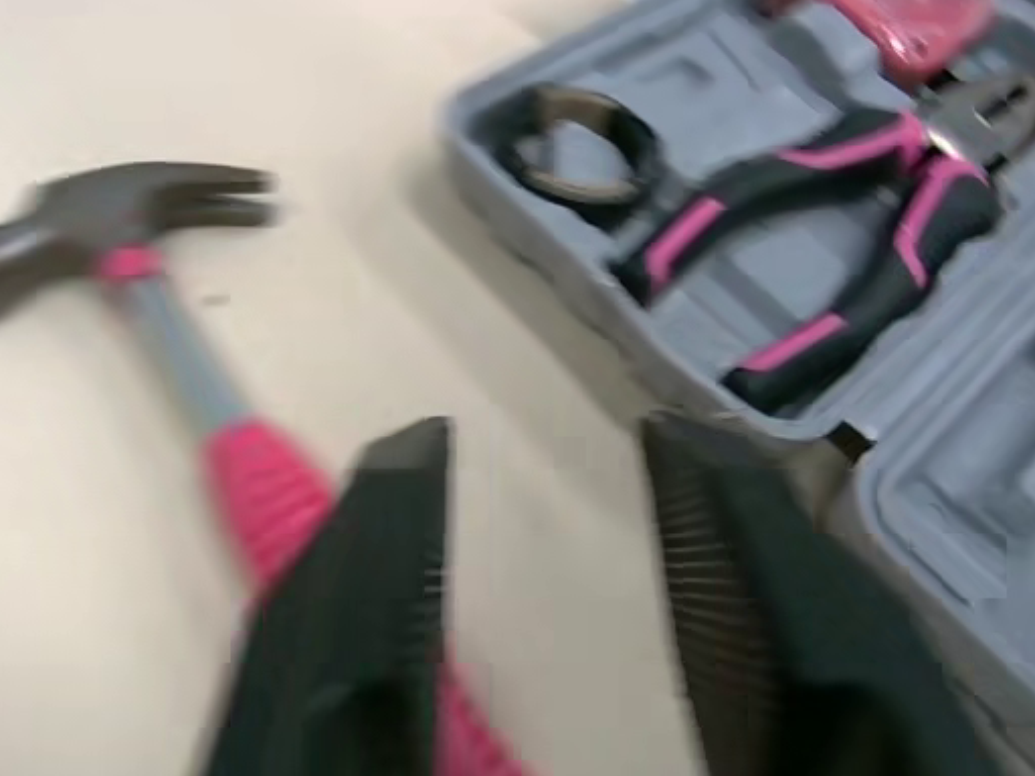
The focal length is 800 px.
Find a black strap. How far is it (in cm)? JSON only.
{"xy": [532, 114], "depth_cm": 21.8}
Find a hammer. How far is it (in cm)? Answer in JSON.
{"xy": [87, 225], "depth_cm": 19.5}
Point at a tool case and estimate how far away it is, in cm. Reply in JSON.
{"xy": [989, 411], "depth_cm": 18.4}
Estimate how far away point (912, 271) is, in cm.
18.9
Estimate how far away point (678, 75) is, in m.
0.24
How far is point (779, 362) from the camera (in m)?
0.17
